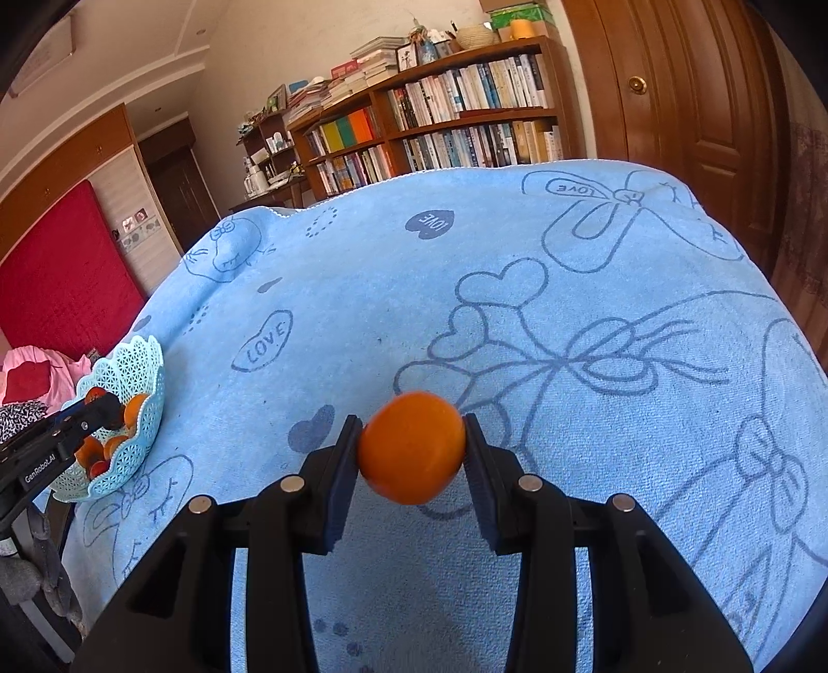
width of the orange fruit at [412, 444] in scene = 3.5 centimeters.
viewer distance to the orange fruit at [412, 444] = 10.0 centimeters.
camera depth of the blue towel at [576, 305] = 20.2 centimeters.
